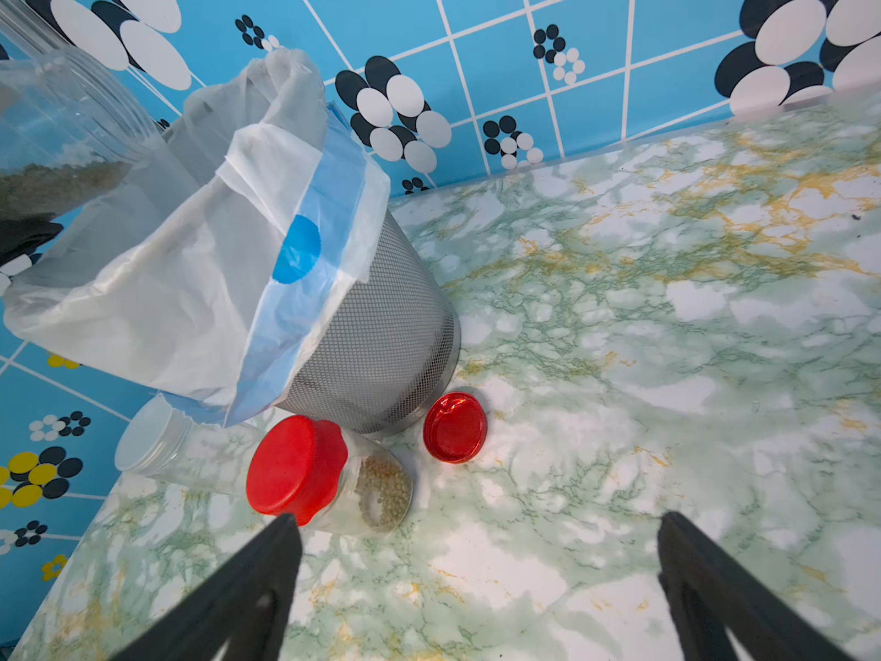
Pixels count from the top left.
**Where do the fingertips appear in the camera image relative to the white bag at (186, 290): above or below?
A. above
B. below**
B

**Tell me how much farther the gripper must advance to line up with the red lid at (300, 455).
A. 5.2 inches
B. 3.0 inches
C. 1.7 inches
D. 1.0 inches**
A

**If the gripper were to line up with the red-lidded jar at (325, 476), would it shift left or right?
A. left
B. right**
A

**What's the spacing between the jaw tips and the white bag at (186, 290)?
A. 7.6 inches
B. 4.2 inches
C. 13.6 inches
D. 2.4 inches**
A

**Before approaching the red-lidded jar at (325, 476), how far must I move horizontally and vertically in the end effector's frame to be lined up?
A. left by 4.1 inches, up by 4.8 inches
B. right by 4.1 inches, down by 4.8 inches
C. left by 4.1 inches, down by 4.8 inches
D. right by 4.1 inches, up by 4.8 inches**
C

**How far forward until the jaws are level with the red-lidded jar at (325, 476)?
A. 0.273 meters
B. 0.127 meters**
B

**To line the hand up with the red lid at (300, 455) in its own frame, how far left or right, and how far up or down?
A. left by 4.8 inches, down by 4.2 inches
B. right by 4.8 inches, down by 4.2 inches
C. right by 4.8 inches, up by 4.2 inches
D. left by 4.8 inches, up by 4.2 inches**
A

